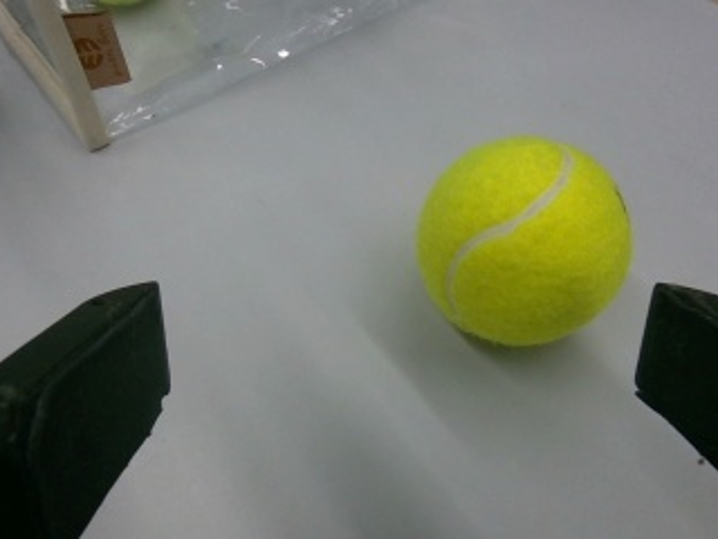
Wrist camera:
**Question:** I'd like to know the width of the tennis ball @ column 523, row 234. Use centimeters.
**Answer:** About 6.0 centimeters across.

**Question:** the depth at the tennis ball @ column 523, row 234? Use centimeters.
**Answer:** Approximately 12.9 centimeters.

